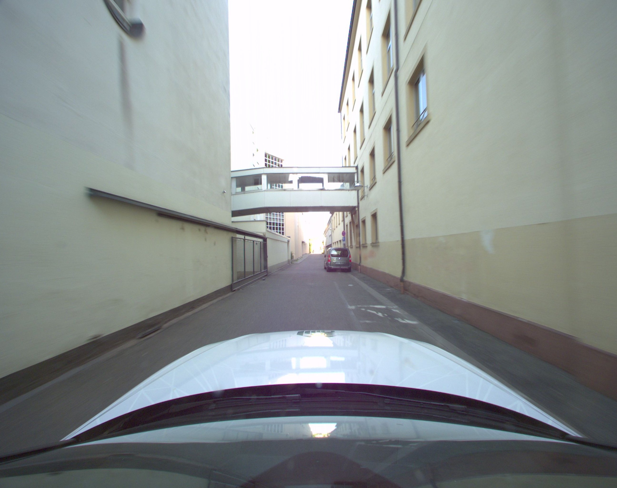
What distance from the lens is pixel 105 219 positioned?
345 cm

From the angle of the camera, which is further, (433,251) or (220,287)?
(220,287)

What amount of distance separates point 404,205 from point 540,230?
4694mm

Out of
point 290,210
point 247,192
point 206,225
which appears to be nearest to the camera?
point 206,225

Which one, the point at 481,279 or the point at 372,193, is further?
the point at 372,193

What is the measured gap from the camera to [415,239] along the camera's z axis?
22.2 feet

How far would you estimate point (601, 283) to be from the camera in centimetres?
226

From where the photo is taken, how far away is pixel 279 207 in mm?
15652

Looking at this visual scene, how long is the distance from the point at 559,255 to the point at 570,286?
0.40 m

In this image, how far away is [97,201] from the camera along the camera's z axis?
3323 mm

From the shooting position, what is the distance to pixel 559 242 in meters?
2.72

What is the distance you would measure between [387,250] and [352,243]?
950 centimetres

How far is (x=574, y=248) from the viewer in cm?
250

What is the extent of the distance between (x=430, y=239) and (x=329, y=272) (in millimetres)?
11328

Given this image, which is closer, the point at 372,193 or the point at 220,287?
the point at 220,287

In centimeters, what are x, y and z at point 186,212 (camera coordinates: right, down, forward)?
(-307, -72, 559)

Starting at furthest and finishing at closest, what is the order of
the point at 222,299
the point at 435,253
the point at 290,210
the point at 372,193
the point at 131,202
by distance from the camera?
the point at 290,210, the point at 372,193, the point at 222,299, the point at 435,253, the point at 131,202

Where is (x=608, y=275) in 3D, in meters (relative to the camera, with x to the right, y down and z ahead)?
(2.81, 0.31, 2.19)

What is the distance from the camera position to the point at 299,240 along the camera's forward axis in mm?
42660

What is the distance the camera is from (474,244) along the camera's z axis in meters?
4.23

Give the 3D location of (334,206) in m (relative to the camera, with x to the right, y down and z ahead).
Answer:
(1.49, -2.40, 15.60)

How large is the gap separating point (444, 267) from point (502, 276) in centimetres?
166

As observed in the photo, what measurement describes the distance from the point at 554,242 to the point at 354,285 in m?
7.82
